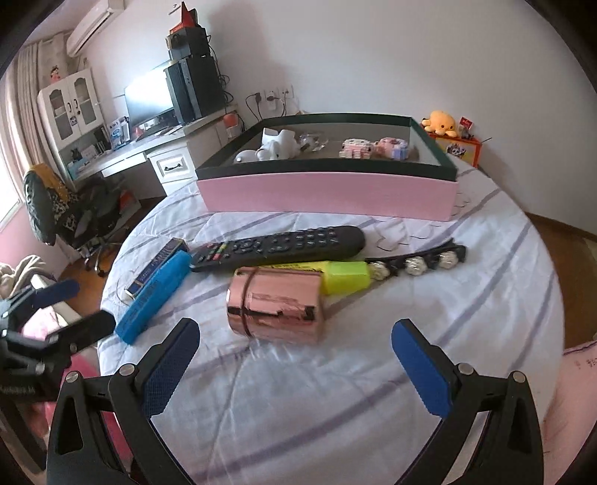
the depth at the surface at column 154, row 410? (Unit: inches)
2.2 inches.
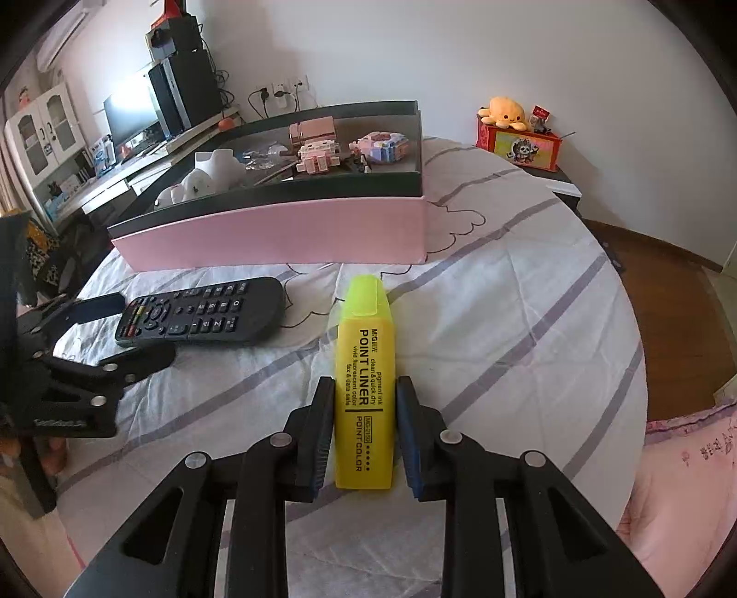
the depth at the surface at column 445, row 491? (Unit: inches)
2.5 inches.
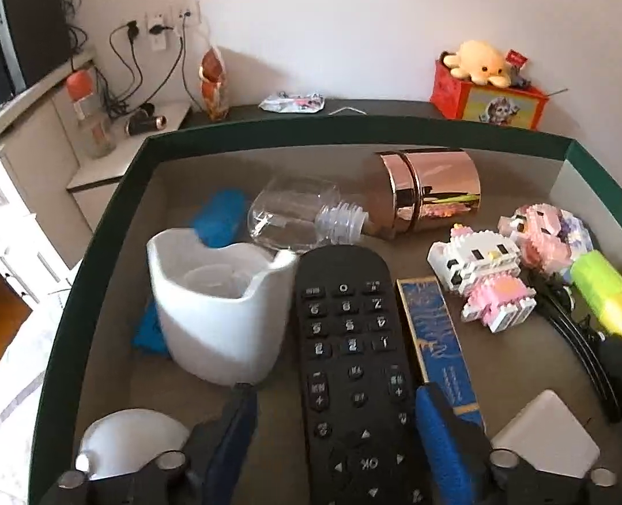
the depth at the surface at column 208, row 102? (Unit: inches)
37.8 inches.
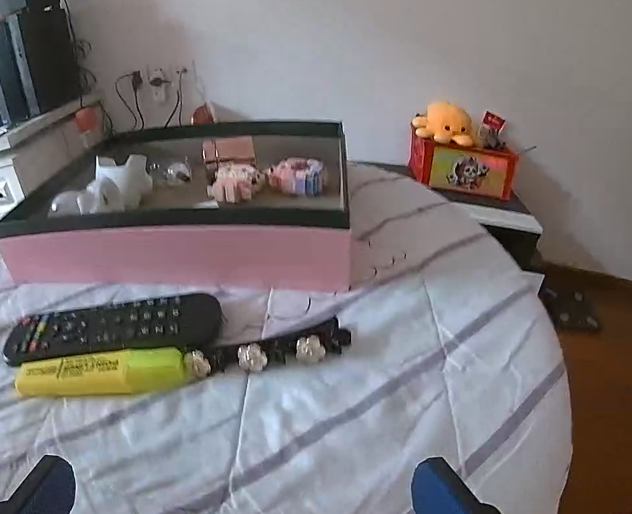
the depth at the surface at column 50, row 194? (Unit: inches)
12.8 inches.
